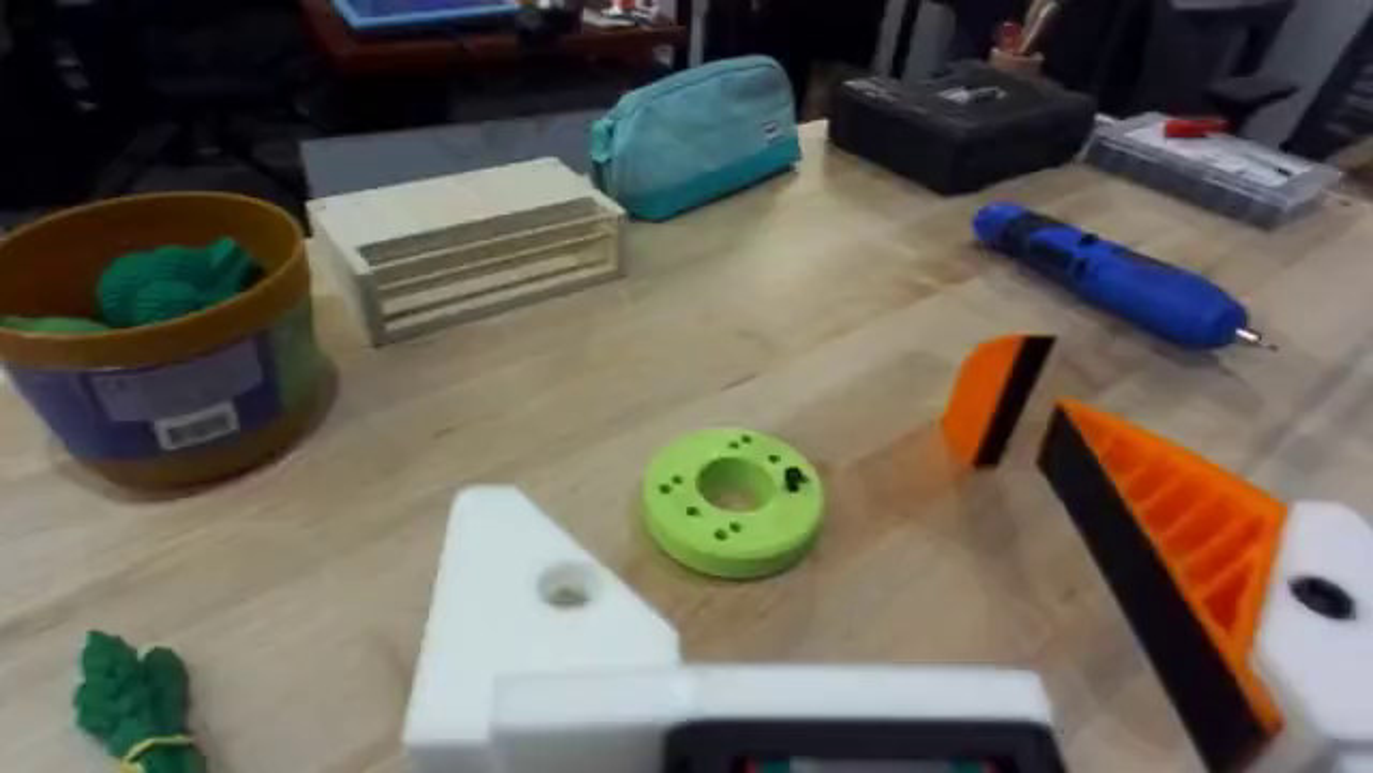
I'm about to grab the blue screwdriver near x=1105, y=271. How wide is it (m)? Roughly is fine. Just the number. 0.05
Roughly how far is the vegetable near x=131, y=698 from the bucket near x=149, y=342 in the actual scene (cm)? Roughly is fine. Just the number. 14
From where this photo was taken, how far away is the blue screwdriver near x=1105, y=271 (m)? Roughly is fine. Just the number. 0.56
